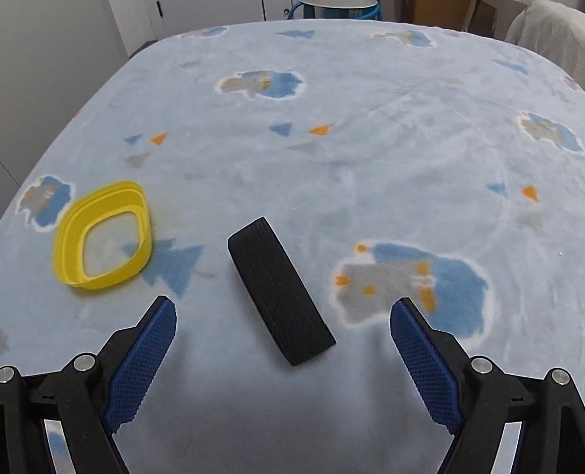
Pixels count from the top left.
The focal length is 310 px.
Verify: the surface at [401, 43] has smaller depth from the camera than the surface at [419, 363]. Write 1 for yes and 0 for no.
0
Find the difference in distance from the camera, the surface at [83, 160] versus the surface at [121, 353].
roughly 15.6 cm
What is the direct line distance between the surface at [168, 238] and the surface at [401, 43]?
roughly 34.8 cm
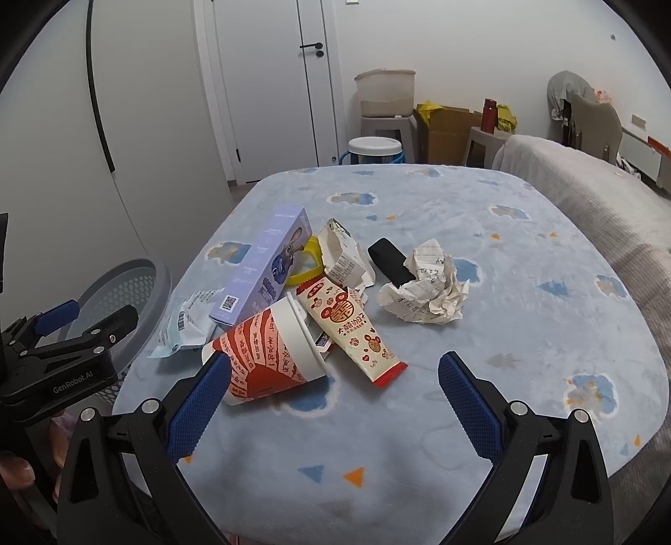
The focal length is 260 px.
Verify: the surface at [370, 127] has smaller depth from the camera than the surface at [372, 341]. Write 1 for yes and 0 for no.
0
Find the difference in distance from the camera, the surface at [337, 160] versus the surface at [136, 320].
roughly 161.4 cm
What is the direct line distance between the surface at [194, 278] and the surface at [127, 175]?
roughly 45.6 cm
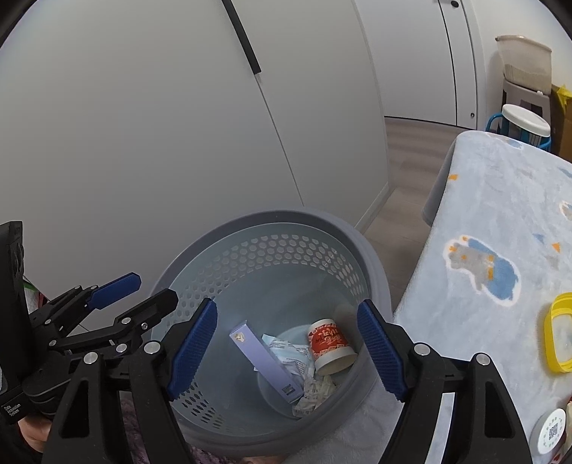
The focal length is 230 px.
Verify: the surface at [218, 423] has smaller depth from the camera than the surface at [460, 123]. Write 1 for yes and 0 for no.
1
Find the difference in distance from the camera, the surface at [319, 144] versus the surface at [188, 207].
roughly 18.2 cm
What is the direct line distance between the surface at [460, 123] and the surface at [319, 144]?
roughly 143.6 cm
